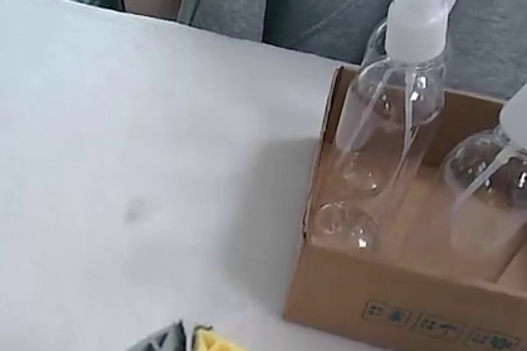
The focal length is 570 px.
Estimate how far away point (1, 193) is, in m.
0.31
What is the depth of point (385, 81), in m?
0.23
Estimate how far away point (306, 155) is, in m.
0.37
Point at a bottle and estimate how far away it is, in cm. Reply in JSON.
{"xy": [395, 96], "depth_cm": 23.5}
